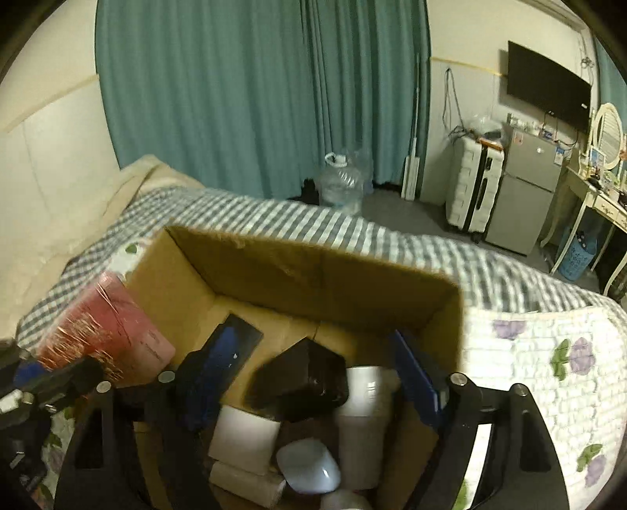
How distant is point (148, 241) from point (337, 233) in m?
0.29

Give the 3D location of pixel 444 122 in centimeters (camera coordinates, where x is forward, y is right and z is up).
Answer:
(131.2, 92.8, 99.1)

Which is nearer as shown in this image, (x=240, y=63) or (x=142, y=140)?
(x=142, y=140)

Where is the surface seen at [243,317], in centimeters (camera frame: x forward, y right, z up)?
(22.8, -6.8, -5.4)

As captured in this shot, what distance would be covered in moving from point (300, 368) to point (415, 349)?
0.08 m

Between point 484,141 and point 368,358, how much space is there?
1.40 m

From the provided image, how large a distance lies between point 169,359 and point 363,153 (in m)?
1.86

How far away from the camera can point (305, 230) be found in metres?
0.32

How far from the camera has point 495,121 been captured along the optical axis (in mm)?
935

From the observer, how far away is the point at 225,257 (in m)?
0.17

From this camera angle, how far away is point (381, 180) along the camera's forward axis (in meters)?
1.88

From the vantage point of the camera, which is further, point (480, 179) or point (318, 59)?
point (318, 59)

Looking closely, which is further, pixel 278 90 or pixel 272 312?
pixel 278 90

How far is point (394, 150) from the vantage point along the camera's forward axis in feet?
5.57

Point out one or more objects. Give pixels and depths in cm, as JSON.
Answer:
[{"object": "dark charger block", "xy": [302, 383], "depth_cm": 13.1}, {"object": "cardboard box", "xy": [314, 275], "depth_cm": 16.0}]

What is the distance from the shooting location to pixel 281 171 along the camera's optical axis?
1.59 m

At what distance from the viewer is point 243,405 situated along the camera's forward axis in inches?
6.94

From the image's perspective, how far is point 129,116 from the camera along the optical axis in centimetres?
62.5
